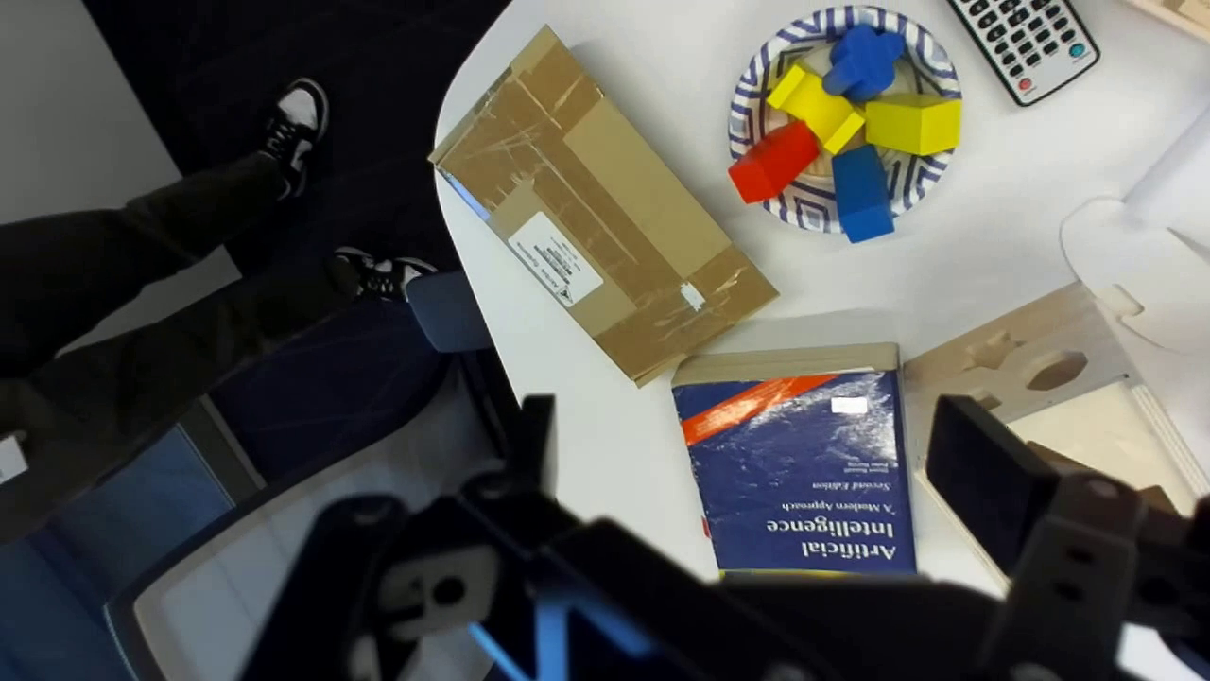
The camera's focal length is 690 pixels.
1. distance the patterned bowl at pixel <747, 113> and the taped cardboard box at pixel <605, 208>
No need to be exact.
It's about 0.12 m.
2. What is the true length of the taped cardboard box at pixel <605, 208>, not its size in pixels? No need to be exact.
0.26 m.
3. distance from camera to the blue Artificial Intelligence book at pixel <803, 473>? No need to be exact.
Close to 0.62 m.
